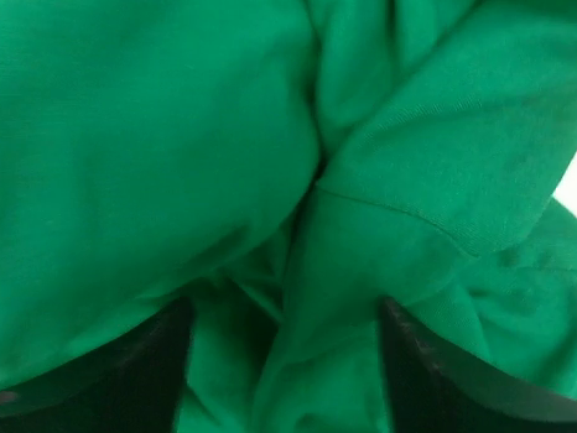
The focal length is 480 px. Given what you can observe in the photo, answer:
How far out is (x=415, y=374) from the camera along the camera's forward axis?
9.7cm

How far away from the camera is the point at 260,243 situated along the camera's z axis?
13.5 cm

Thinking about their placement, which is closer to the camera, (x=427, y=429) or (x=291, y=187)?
(x=427, y=429)

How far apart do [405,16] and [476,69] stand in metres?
0.021

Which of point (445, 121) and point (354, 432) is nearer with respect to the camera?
point (445, 121)

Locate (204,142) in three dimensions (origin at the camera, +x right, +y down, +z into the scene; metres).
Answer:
(-0.020, -0.017, 0.117)

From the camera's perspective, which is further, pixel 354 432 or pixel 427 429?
pixel 354 432

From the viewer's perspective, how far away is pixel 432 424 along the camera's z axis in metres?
0.084

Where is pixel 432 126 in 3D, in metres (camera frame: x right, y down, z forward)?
(0.037, -0.023, 0.122)

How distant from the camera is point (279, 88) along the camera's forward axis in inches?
4.86

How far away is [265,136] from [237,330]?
6.7cm

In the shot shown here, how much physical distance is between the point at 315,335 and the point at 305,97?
67 millimetres

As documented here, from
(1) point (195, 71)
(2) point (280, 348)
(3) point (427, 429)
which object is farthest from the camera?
(2) point (280, 348)

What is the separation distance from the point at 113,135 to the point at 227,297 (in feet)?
0.221

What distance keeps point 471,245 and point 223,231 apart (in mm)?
66

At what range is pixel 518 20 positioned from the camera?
11.5cm

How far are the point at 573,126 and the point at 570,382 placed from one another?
79 mm

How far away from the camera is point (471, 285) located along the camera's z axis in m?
0.145

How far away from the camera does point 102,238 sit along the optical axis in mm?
111

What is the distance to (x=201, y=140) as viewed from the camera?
0.383ft

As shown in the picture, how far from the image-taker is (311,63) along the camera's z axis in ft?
0.417

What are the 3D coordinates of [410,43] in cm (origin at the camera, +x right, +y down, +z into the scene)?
(3.0, -4.3, 12.1)

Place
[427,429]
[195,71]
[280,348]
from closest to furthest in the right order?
1. [427,429]
2. [195,71]
3. [280,348]
